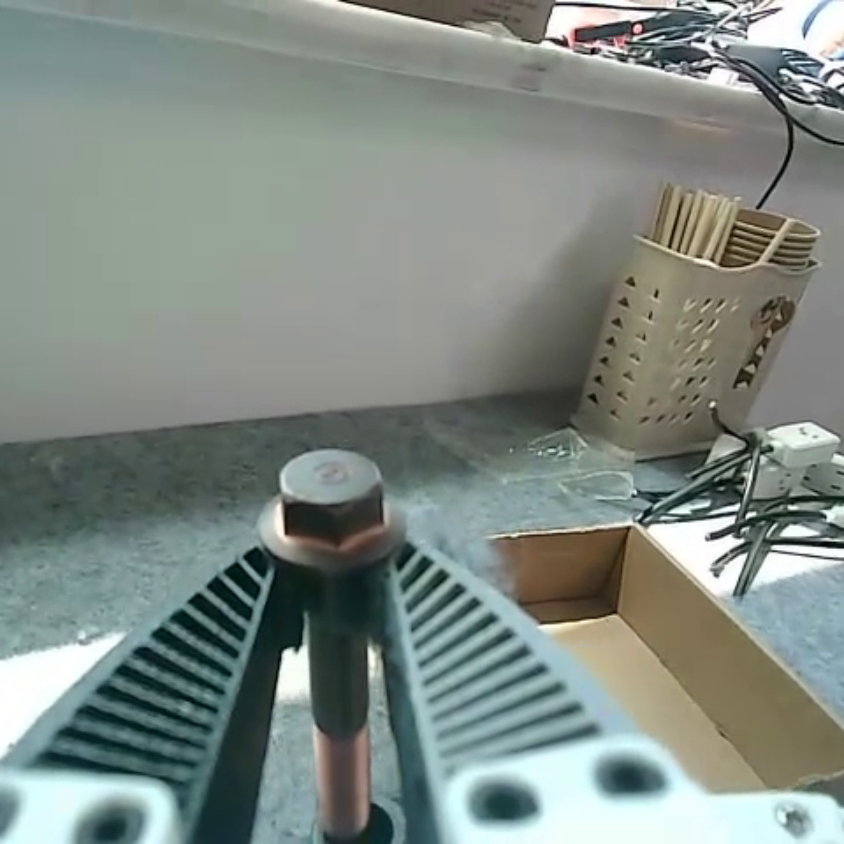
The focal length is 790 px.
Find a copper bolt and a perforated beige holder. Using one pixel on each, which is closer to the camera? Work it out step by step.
Copper bolt: at (334, 607), depth ≈ 11.6 cm
Perforated beige holder: at (681, 334), depth ≈ 57.7 cm
Compare the depths: 11.6 < 57.7
Closer: copper bolt
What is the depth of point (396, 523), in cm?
12.0
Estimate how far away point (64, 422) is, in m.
0.49
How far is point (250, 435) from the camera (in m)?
0.54
